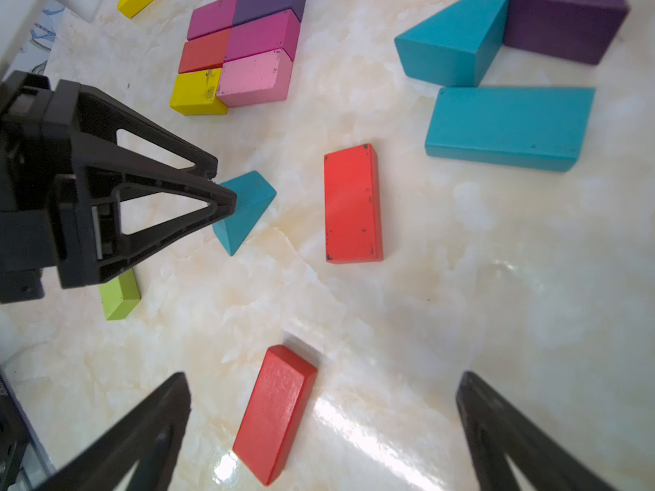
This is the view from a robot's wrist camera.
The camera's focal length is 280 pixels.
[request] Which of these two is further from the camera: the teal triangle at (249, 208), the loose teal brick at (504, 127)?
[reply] teal triangle
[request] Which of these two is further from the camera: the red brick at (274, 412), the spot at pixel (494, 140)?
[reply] red brick at (274, 412)
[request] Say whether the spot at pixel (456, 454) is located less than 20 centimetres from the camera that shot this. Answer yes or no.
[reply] Yes.
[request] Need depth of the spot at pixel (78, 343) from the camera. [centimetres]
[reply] 28.3
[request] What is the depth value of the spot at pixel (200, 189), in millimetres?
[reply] 144
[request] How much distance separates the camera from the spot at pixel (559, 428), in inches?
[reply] 4.6
